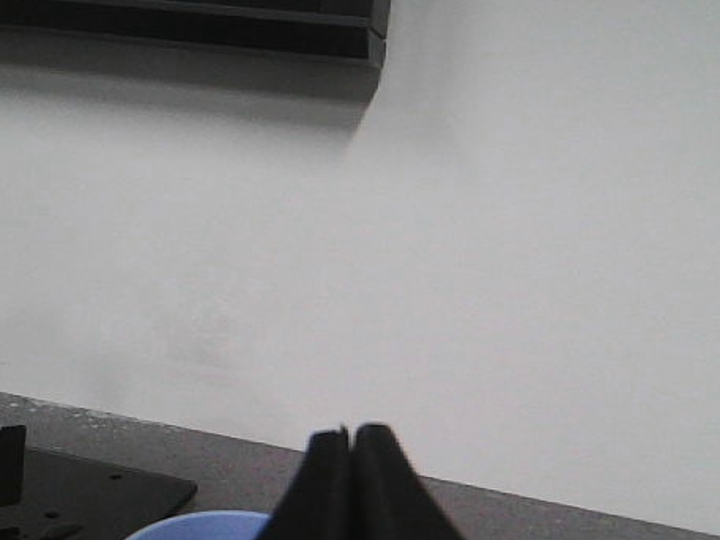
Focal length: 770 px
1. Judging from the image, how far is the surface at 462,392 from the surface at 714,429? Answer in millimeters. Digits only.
173
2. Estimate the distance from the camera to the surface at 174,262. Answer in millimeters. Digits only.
613
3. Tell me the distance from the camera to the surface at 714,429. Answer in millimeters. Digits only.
536
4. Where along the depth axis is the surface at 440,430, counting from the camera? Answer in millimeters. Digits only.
582
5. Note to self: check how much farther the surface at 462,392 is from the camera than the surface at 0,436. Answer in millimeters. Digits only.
136
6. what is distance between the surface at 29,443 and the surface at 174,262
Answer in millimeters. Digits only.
170
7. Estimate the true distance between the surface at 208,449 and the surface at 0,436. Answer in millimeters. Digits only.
181
